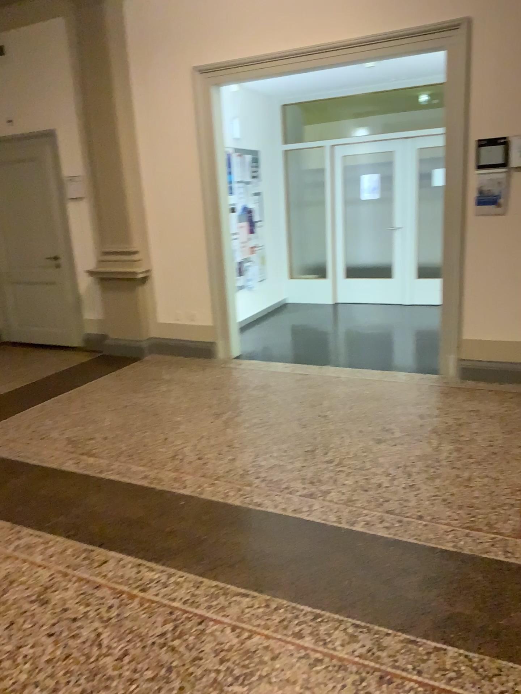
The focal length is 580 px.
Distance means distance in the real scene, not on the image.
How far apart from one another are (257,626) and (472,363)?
3062mm

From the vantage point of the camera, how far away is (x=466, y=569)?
2.31 meters

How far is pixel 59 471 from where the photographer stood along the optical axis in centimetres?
337

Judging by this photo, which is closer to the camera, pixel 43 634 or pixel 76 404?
pixel 43 634

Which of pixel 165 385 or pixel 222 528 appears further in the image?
pixel 165 385

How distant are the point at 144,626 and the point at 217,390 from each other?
2624 millimetres

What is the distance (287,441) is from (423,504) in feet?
3.42

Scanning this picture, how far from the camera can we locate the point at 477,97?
407 centimetres

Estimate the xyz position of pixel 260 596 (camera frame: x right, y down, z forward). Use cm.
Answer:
(0, 99, 221)

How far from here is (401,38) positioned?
4184 mm

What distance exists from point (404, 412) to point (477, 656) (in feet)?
7.15

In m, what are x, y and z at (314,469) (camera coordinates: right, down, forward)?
(0.31, 0.72, 3.23)

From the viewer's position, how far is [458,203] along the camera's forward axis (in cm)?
432

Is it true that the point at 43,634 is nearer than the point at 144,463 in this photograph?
Yes

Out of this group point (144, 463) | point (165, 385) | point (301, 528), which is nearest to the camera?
point (301, 528)

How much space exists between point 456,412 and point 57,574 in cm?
267

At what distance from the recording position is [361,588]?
2.22m

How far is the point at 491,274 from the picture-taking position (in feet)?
14.3

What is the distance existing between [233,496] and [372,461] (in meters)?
0.84

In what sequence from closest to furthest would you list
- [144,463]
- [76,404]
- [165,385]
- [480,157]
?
[144,463]
[480,157]
[76,404]
[165,385]

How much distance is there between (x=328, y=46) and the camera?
4281mm

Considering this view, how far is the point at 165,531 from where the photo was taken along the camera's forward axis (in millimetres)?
2684

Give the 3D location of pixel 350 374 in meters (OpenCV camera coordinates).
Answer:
(0.76, 0.29, 4.85)
